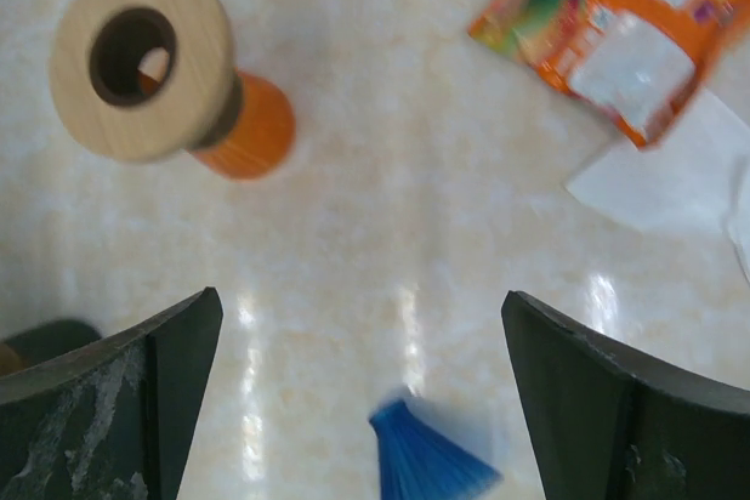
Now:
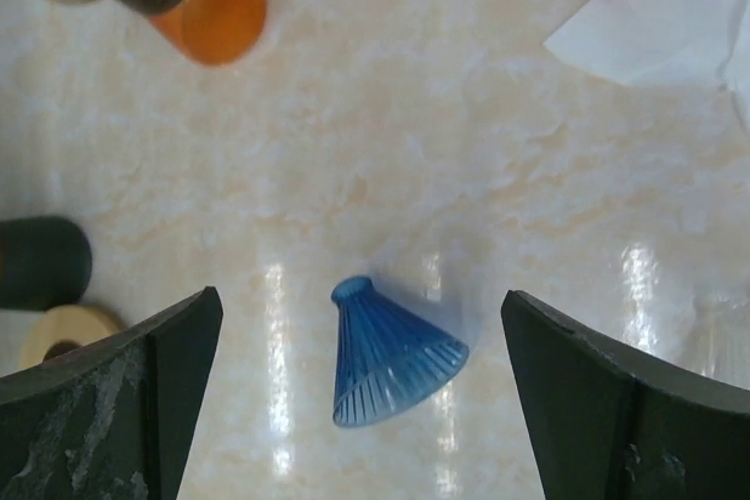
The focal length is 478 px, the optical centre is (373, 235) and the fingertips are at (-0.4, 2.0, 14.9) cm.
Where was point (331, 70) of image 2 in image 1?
[361, 193]
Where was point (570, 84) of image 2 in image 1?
[590, 224]
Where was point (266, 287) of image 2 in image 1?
[298, 401]
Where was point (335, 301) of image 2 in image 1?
[373, 425]
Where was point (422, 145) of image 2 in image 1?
[452, 271]
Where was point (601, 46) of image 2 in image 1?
[618, 193]
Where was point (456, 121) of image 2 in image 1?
[484, 252]
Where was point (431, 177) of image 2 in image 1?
[460, 303]
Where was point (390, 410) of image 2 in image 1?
out of view
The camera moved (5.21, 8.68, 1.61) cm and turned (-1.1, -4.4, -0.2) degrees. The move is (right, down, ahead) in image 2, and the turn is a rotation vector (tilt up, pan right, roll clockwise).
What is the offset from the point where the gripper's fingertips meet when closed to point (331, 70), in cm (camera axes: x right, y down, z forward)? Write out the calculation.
Same point in image 1: (361, 193)
Lens distortion: small
With the camera's turn undone = (361, 193) rotated by (1.1, 4.4, 0.2) degrees = (398, 184)
Shift in y = 184 - 70 = 114 px
Pixels from centre = 184 - 235 = -51 px
Depth = (focal length * move down - pixels from centre * move ahead) / shift = (478 * 8.68 - (-51) * 1.61) / 114 = (4149.04 - (-82.11)) / 114 = 4231.15 / 114 = 37.1 cm
Right of the camera = (x - centre x) * depth / focal length = (331 - 373) * 37.1 / 478 = -3.3 cm
Down from the camera = (y - centre y) * depth / focal length = (70 - 235) * 37.1 / 478 = -12.8 cm
From the fingertips = (right, down, depth) - fingertips = (-3.3, -12.8, 37.1) - (-0.4, 2.0, 14.9) = (-2.9, -14.8, 22.2) cm
If I closed now, would that point be between the fingertips? no
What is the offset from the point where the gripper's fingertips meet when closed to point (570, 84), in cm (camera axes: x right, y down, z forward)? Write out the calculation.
Same point in image 1: (590, 224)
Lens distortion: small
With the camera's turn undone = (590, 224) rotated by (1.1, 4.4, 0.2) degrees = (636, 215)
Shift in y = 215 - 84 = 131 px
Pixels from centre = 215 - 235 = -20 px
Depth = (focal length * move down - pixels from centre * move ahead) / shift = (478 * 8.68 - (-20) * 1.61) / 131 = (4149.04 - (-32.2)) / 131 = 4181.24 / 131 = 31.9 cm
Right of the camera: about 13.3 cm
Down from the camera: about -10.2 cm
From the fingertips = (right, down, depth) - fingertips = (13.3, -10.2, 31.9) - (-0.4, 2.0, 14.9) = (13.7, -12.2, 17.0) cm
If I closed now, would that point be between the fingertips? no
